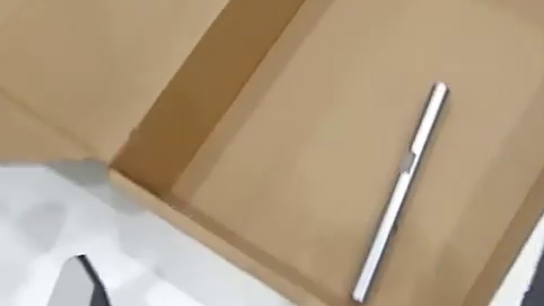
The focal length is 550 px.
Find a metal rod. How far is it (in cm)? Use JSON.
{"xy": [403, 183], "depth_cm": 34.0}
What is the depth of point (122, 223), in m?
0.362
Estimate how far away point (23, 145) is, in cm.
29.2
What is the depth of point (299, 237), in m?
0.348
